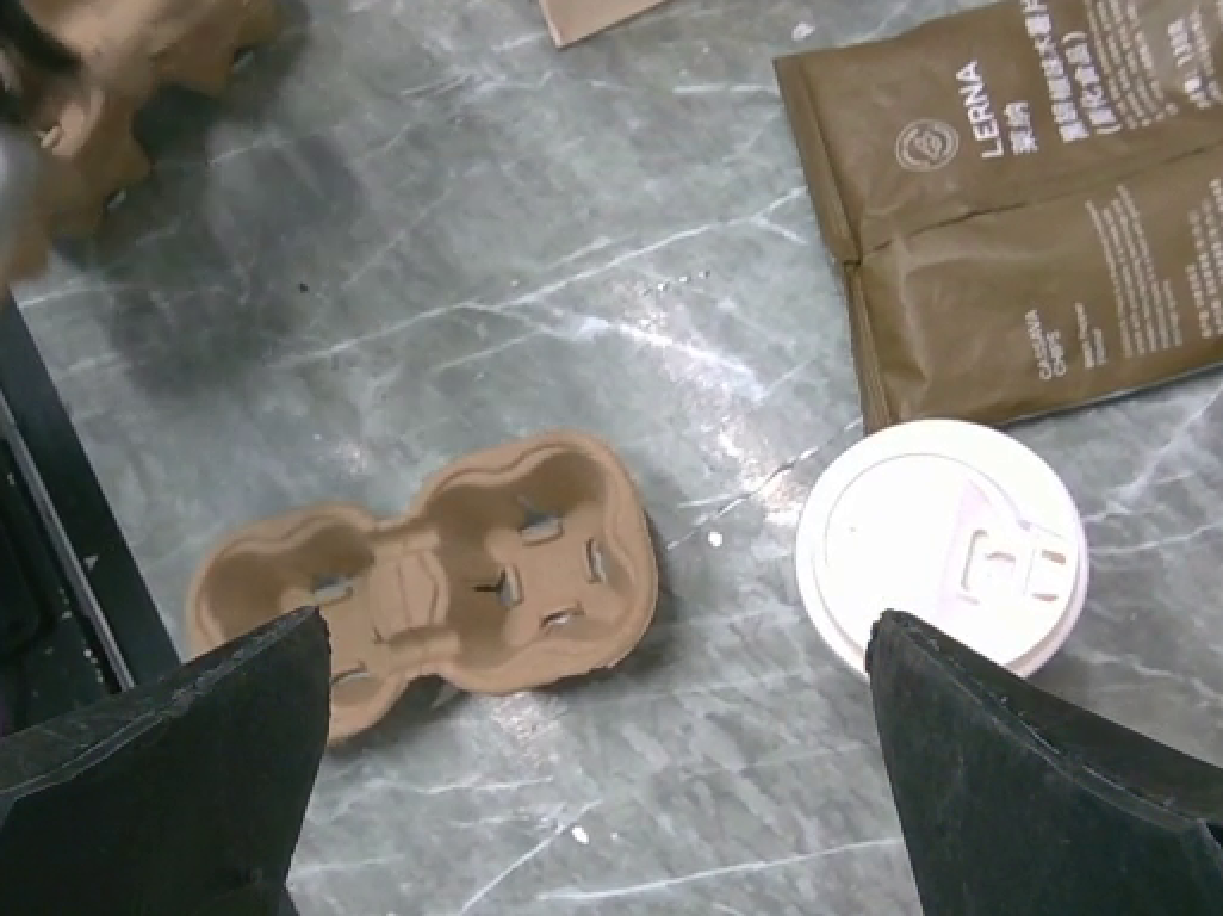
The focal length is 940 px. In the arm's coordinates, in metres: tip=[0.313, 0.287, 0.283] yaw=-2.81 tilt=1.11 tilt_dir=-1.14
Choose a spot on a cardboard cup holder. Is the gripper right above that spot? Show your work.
Cardboard cup holder: pixel (511, 580)
Spot straight below the gripper: (752, 697)
Offset right in the picture ≈ -0.109 m
Offset up in the picture ≈ 0.053 m
Picture right, in the arm's axes = (cos(yaw), sin(yaw)) = (cos(-2.81), sin(-2.81)) = (-0.946, -0.326)
Picture up, in the arm's axes = (-sin(yaw), cos(yaw)) = (0.326, -0.946)
Move = offset right × picture right + offset up × picture up = -0.109 × (-0.946, -0.326) + 0.053 × (0.326, -0.946) = (0.120, -0.015) m
Target = tip + move = (0.313, 0.287) + (0.120, -0.015) = (0.433, 0.272) m
Distance to move = √(0.120² + (-0.015)²) = 0.121 m
Lined up (within 0.02 m)? 0.121 ≥ 0.02, so no
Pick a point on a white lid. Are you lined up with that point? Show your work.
White lid: pixel (940, 521)
Spot straight below the gripper: (752, 697)
Offset right in the picture ≈ 0.070 m
Offset up in the picture ≈ 0.049 m
Picture right, in the arm's axes = (cos(yaw), sin(yaw)) = (cos(-2.81), sin(-2.81)) = (-0.946, -0.326)
Picture up, in the arm's axes = (-sin(yaw), cos(yaw)) = (0.326, -0.946)
Move = offset right × picture right + offset up × picture up = 0.070 × (-0.946, -0.326) + 0.049 × (0.326, -0.946) = (-0.050, -0.069) m
Target = tip + move = (0.313, 0.287) + (-0.050, -0.069) = (0.263, 0.218) m
Distance to move = √((-0.050)² + (-0.069)²) = 0.085 m
Lined up (within 0.02 m)? 0.085 ≥ 0.02, so no
